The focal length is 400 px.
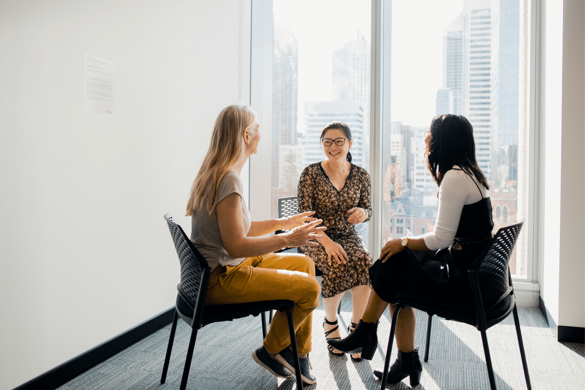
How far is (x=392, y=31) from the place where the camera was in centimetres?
363

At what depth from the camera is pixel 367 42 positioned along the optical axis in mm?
3684

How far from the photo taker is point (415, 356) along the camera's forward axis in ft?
6.37

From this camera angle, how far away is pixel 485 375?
210 cm

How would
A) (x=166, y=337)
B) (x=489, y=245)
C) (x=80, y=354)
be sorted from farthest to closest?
(x=166, y=337) → (x=80, y=354) → (x=489, y=245)

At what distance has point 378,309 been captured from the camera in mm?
1905

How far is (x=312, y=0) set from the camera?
3.83 metres

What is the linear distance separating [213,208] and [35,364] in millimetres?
1146

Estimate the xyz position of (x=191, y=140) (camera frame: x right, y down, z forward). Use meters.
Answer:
(-0.79, -0.43, 3.10)

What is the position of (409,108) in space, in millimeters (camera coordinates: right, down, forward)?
(1058, -780, 3588)

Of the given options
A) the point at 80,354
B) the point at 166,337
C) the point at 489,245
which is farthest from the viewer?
the point at 166,337

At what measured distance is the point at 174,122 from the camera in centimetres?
287

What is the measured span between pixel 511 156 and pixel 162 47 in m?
2.92

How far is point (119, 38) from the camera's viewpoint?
2.31m

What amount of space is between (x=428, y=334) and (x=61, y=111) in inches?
89.1

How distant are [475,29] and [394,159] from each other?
51.4 inches

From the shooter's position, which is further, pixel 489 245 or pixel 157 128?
pixel 157 128

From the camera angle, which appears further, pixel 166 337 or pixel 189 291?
pixel 166 337

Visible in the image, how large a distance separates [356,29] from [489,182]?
1833 millimetres

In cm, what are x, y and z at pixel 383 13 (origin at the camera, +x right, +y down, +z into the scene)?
(83, -165, 362)

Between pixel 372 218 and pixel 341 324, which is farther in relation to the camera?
pixel 372 218

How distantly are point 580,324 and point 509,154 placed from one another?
4.86 ft

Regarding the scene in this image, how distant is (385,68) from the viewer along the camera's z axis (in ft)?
12.0
